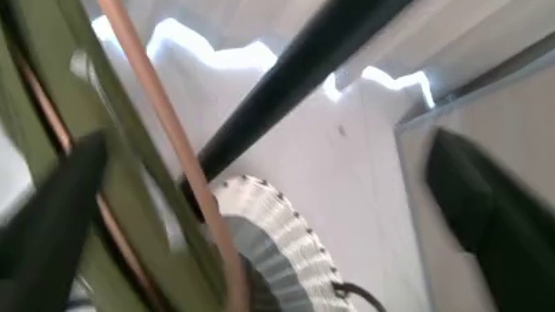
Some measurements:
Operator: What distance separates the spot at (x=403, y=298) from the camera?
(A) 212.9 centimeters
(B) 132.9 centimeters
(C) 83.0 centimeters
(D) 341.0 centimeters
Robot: (B)
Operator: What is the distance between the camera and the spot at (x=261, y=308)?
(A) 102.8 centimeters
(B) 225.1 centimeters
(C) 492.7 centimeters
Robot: (A)
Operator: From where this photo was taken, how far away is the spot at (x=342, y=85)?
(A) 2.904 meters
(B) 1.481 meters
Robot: (B)
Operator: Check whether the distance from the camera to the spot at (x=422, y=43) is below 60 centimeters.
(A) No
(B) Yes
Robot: (A)
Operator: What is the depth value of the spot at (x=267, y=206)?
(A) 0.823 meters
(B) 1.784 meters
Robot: (A)
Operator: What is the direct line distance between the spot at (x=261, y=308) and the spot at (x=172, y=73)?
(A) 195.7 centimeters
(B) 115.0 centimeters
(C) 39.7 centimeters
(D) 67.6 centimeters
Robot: (D)
